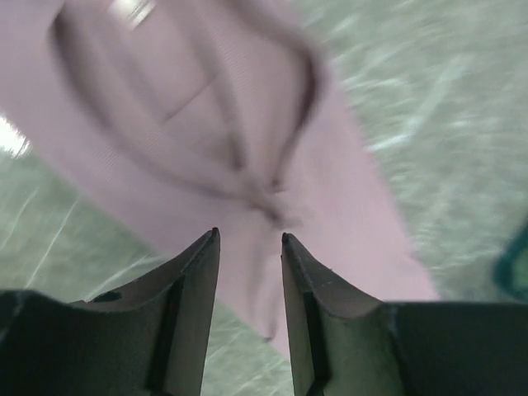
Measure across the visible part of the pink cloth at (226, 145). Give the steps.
Physical size ≈ 19.5 cm
Edges: (98, 205), (341, 92)
Size in the image = sqrt((341 - 98)^2 + (205 - 92)^2) = 268 px
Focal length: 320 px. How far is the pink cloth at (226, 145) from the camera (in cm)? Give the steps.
Depth = focal length * physical size / size in the image = 320 * 19.5 / 268 = 23.3 cm
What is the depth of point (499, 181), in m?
0.411
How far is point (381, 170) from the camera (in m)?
0.309
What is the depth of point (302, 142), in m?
0.257
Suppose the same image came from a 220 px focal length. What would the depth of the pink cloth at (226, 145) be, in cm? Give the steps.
Depth = focal length * physical size / size in the image = 220 * 19.5 / 268 = 16.0 cm
